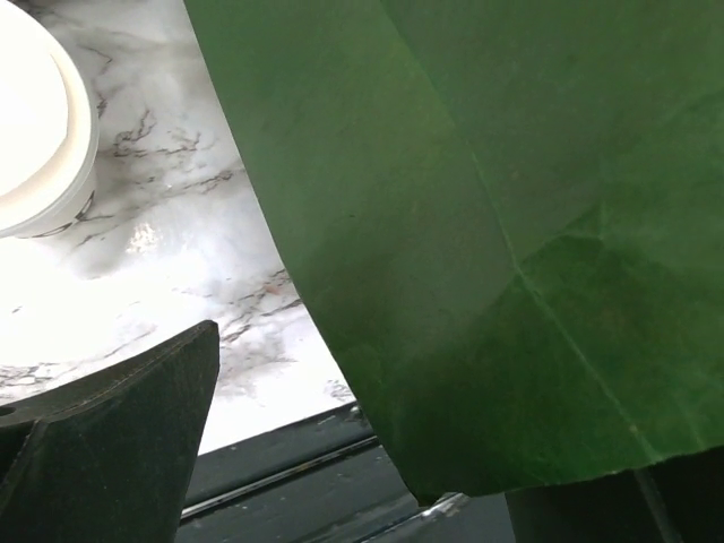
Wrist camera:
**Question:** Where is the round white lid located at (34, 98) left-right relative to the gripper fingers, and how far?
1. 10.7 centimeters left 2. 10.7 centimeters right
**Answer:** 1.

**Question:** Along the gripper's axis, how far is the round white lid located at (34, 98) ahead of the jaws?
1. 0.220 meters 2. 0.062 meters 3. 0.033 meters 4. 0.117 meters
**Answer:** 2.

